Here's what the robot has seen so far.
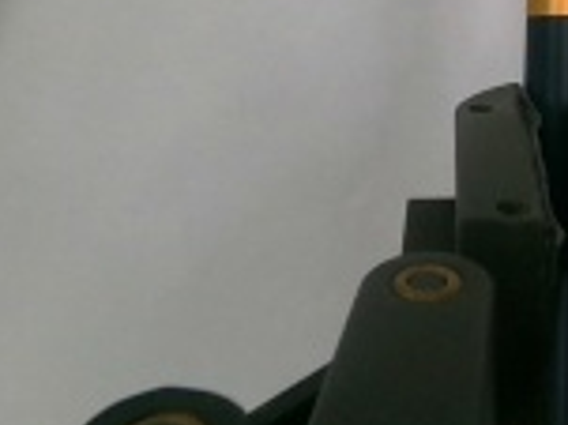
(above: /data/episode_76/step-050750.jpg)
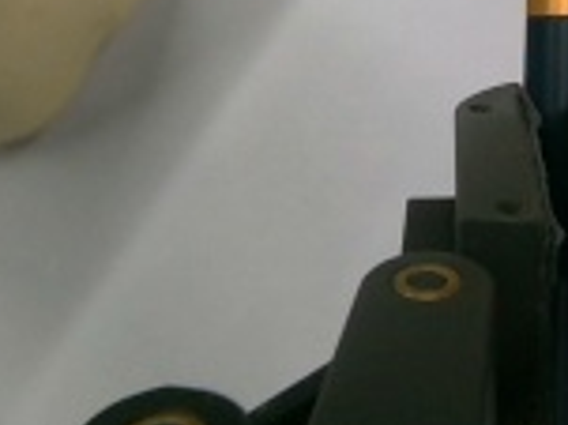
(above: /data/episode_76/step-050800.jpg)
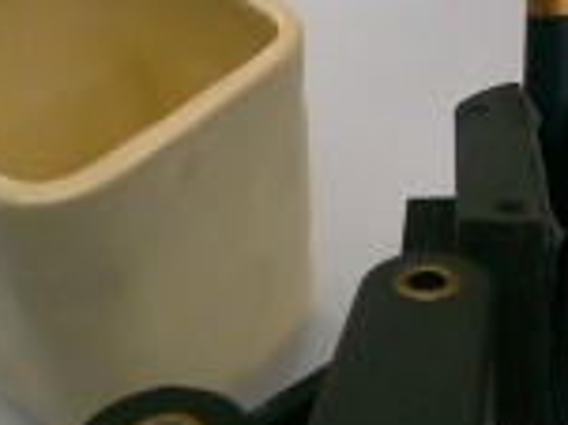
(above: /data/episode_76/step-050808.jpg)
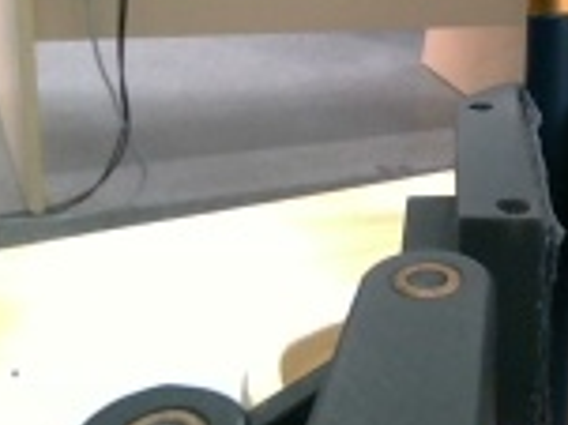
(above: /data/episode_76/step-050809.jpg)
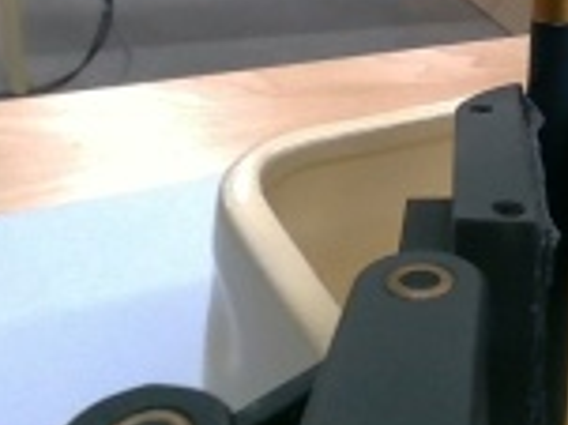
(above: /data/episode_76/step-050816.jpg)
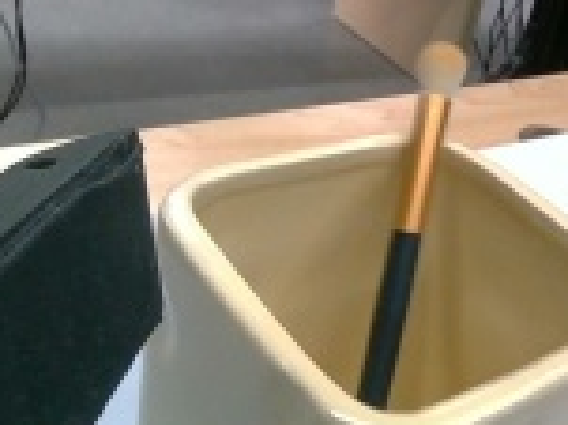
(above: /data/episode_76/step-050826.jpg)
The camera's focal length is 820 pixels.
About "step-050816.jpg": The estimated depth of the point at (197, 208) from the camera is 300 millimeters.
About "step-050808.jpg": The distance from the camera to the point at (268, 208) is 214 millimeters.
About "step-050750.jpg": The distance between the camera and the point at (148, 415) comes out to 65 millimeters.
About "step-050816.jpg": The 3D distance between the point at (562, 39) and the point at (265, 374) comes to 60 millimeters.
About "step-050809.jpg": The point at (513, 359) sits 80 millimeters from the camera.
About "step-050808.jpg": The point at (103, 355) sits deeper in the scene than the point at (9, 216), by 32 millimeters.
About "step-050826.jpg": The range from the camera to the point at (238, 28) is 2267 millimeters.
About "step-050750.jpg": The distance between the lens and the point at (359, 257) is 129 millimeters.
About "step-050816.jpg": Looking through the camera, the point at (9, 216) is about 291 millimeters away.
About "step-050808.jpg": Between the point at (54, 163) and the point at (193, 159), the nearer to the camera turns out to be the point at (193, 159).
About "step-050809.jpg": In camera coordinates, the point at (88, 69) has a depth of 2173 millimeters.
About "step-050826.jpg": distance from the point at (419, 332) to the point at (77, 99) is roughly 1716 millimeters
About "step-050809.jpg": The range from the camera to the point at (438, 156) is 1931 millimeters.
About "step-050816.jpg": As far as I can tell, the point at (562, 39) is 99 millimeters from the camera.
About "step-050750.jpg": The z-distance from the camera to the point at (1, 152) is 139 millimeters.
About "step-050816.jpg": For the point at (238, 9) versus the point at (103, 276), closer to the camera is the point at (103, 276).
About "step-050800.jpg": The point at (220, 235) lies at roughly 191 millimeters from the camera.
